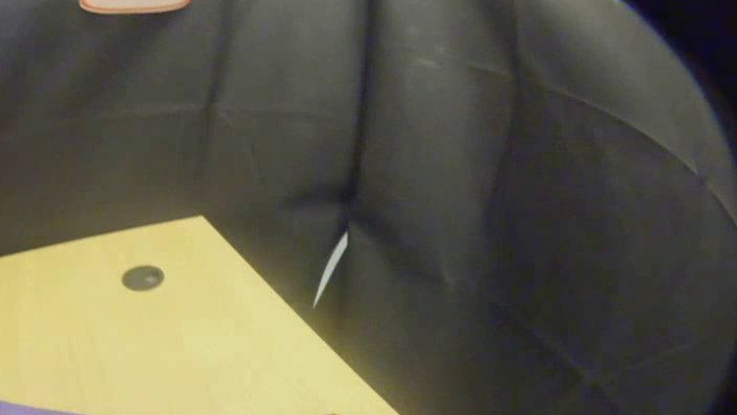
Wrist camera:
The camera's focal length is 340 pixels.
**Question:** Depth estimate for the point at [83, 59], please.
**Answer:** 29.8 cm

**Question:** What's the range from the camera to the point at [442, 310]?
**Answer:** 54.8 cm

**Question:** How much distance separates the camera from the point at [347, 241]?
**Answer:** 68.5 cm

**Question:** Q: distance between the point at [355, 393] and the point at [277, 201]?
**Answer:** 40.7 cm

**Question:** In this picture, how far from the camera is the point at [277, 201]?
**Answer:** 58.9 cm

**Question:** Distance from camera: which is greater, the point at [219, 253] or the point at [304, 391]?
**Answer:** the point at [219, 253]

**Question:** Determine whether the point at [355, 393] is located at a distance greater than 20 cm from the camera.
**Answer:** yes

